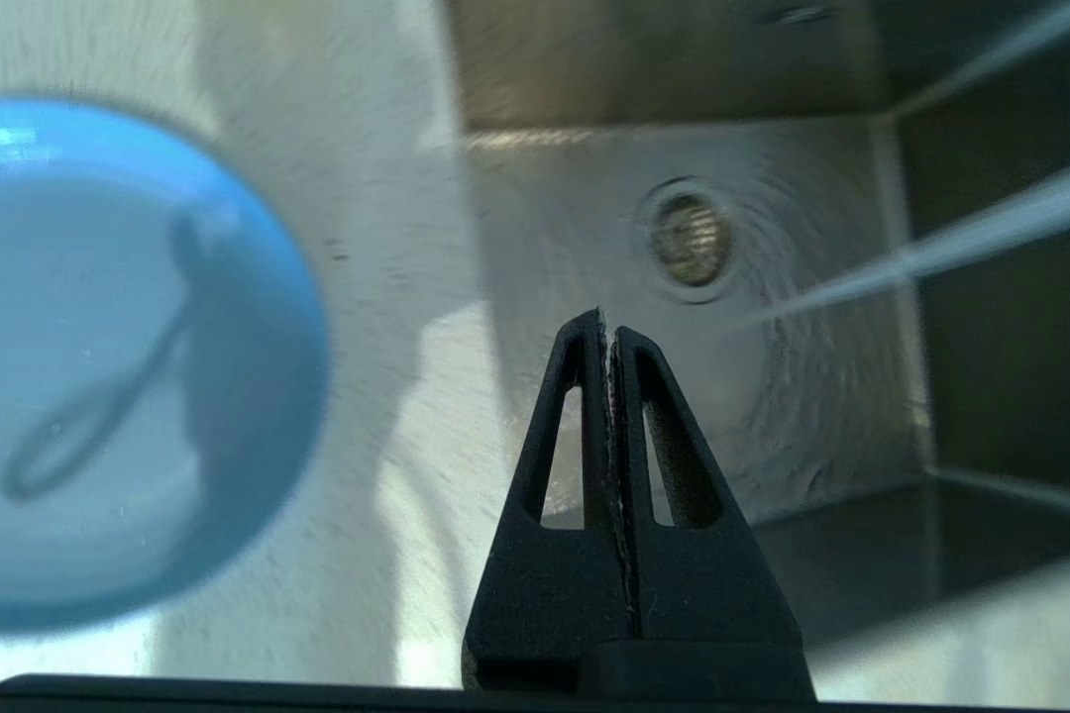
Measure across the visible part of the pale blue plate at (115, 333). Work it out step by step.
Real size ≈ 19.9 cm
Opposite edges: (115, 115), (115, 617)
Size in the image = 617 − 115 = 502 px
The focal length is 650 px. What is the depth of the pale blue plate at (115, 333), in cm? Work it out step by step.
Distance = focal length × real size / size in the image = 650 × 19.9 / 502 = 25.8 cm
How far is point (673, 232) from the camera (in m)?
0.59
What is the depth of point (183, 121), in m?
0.27
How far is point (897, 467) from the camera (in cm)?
65.4
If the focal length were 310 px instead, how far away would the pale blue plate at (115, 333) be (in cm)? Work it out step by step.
Distance = focal length × real size / size in the image = 310 × 19.9 / 502 = 12.3 cm
